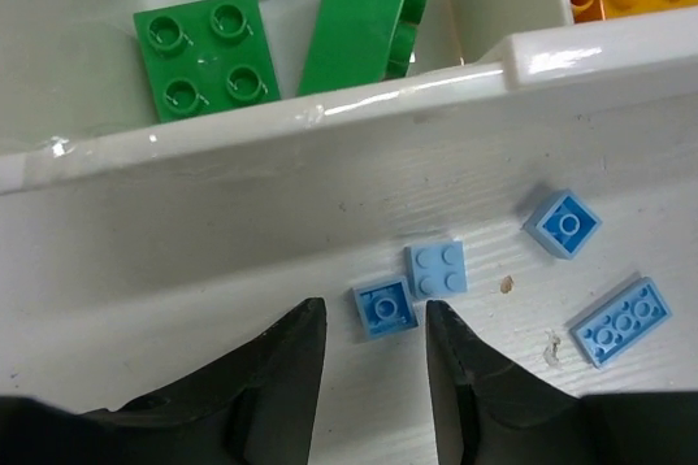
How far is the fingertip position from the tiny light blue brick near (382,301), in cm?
0.5 cm
